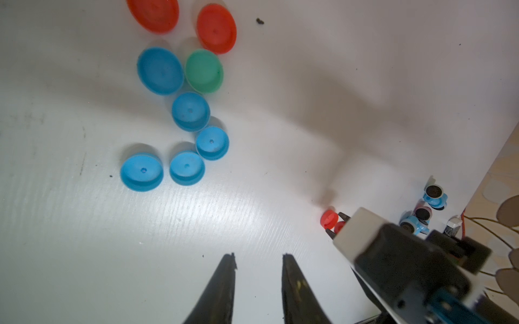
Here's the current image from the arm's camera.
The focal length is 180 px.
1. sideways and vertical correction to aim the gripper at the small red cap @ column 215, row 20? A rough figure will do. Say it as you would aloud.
Three centimetres left; eleven centimetres up
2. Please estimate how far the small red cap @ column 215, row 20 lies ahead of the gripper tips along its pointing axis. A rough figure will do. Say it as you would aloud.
Eight centimetres
